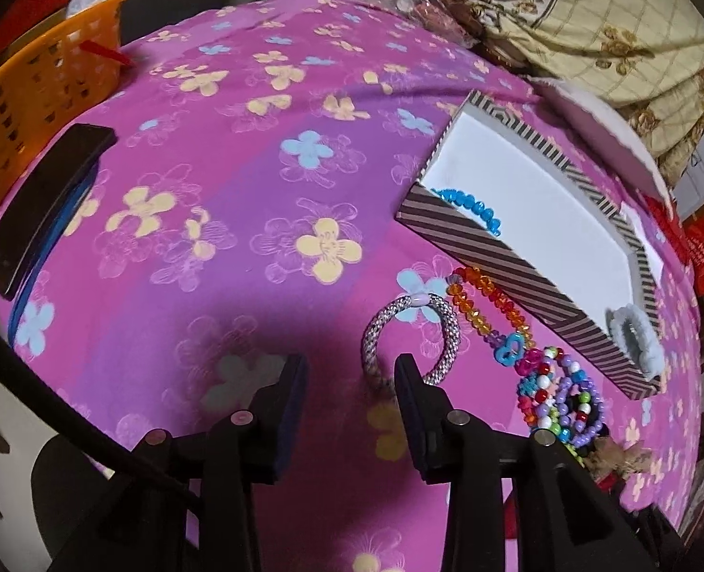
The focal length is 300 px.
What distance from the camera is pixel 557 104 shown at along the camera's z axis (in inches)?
16.17

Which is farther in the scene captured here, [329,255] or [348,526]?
[329,255]

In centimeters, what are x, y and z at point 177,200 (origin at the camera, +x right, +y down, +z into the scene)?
(-11.2, -5.5, 16.0)

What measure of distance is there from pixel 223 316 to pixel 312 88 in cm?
21.6

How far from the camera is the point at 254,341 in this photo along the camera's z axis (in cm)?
14.0

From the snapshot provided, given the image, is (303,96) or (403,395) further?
(303,96)

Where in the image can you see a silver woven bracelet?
(448, 315)

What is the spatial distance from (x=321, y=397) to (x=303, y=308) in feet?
0.153

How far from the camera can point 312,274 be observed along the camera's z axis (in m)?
0.162

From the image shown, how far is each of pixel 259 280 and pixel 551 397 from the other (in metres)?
0.205

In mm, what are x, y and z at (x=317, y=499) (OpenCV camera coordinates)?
(-17, 103, 114)

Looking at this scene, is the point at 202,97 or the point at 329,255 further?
the point at 202,97

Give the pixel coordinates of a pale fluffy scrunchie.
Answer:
[637,339]

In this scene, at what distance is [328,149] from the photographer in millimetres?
207

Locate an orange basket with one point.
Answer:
(31,104)

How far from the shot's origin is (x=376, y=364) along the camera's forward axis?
0.149m

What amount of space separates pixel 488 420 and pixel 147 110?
1.189ft

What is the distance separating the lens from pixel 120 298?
127 mm

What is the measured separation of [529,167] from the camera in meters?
0.283

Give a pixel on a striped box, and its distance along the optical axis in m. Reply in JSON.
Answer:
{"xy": [472, 248], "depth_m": 0.176}

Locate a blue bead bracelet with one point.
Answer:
(472,205)

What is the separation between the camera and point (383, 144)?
0.226m

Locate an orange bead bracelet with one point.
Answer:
[486,300]
